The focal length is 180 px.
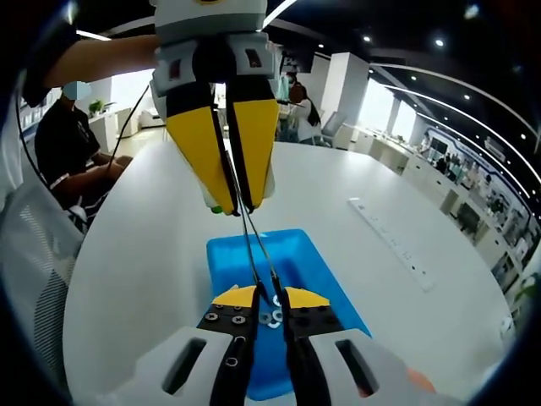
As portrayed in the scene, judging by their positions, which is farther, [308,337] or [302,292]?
[302,292]

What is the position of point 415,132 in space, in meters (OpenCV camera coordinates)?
(4.529, -2.369, 3.942)

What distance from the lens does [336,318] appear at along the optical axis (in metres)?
0.068

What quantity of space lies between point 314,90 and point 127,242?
4.525 metres

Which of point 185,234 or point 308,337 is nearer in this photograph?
point 308,337

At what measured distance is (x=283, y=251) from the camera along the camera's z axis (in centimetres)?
23.7

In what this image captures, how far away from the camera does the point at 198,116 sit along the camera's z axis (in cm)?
6.5

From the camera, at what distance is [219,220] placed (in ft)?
0.953

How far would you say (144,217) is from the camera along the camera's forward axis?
0.835 ft

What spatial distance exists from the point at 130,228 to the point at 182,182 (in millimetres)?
169

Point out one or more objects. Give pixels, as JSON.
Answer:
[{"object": "tweezers", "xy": [265, 252]}]

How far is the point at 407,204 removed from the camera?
0.508 meters

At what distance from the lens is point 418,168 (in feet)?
5.922

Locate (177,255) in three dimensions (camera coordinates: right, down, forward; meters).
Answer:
(-0.131, 0.067, 0.216)

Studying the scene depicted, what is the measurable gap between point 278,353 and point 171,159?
52.2 cm

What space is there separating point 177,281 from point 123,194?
0.849 feet

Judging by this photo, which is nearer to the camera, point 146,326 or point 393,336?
point 146,326

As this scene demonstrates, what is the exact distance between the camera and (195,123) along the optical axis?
2.53 inches
